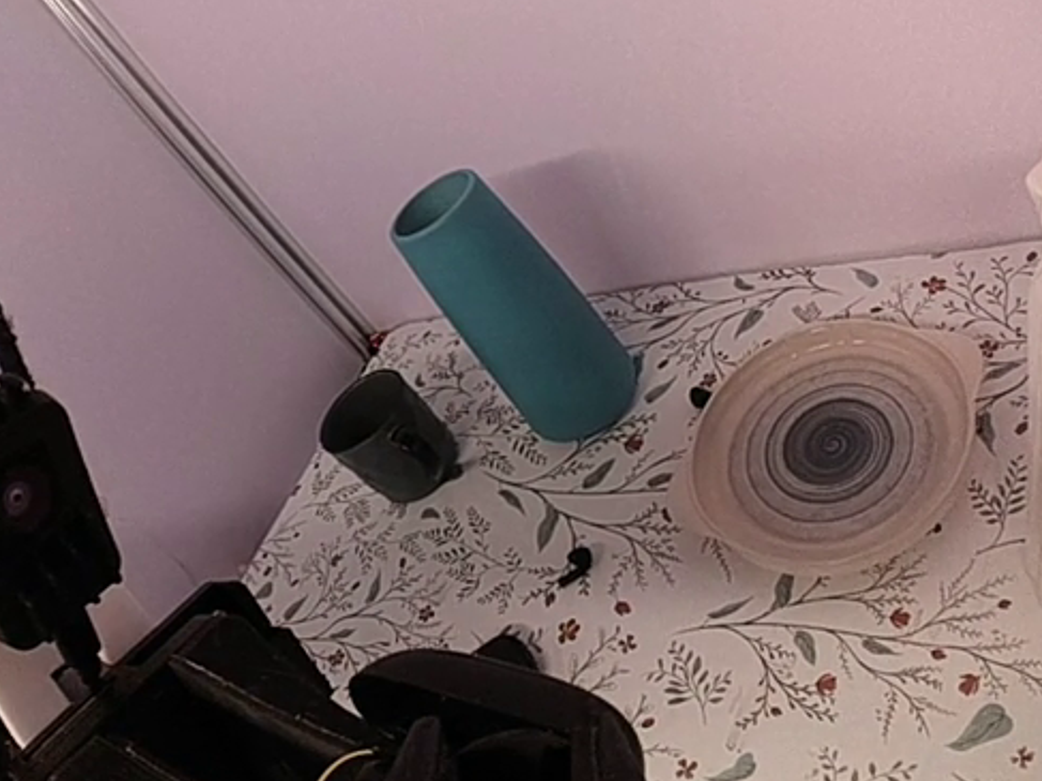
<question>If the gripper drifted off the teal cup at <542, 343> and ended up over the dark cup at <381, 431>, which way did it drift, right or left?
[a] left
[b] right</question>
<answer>a</answer>
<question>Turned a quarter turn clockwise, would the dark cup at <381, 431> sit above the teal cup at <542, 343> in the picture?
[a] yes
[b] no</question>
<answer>a</answer>
